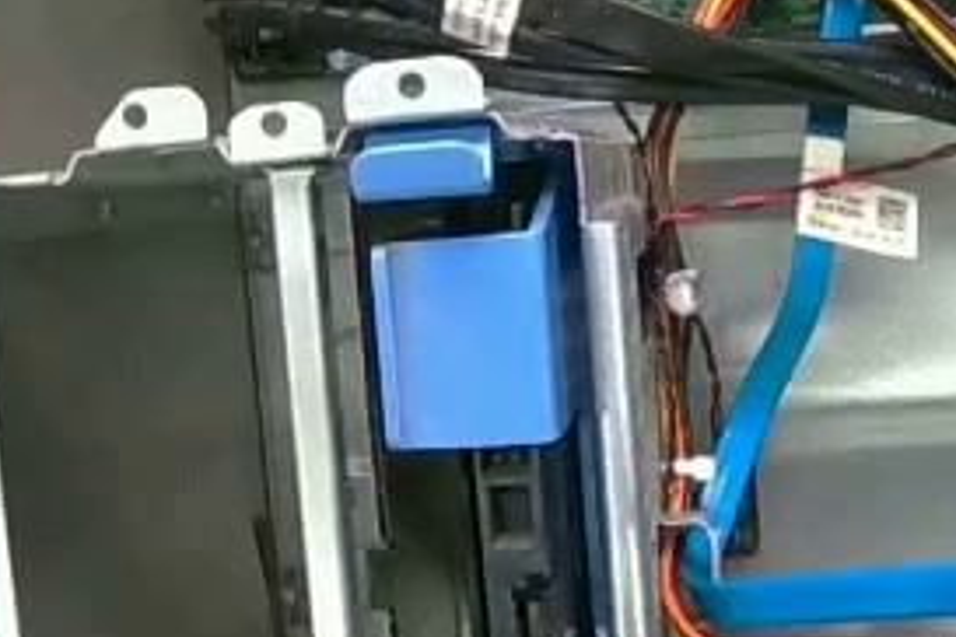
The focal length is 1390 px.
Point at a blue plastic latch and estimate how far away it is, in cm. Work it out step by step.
Location: (467, 306)
Opposite edges: (466, 236), (482, 445)
Apparent size = √((482 - 466)² + (445 - 236)²) = 210 px
True size ≈ 2.6 cm
Distance from the camera = focal length · true size / apparent size = 1390 · 2.6 / 210 = 17.2 cm
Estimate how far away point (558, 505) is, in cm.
18.2
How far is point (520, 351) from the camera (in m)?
0.171
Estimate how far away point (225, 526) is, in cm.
30.4
